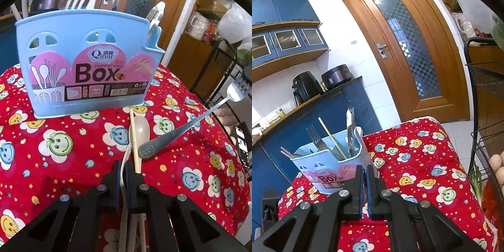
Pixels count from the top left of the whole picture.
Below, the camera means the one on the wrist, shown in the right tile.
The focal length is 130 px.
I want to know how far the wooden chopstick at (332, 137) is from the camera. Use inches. 11.1 inches.
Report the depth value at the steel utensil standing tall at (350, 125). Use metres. 0.255 metres.
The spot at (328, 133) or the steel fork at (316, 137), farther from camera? The spot at (328, 133).
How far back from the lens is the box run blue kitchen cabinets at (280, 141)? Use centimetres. 58.2 centimetres.
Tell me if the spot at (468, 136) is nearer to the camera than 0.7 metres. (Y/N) N.
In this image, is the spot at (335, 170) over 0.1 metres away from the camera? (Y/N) Y.
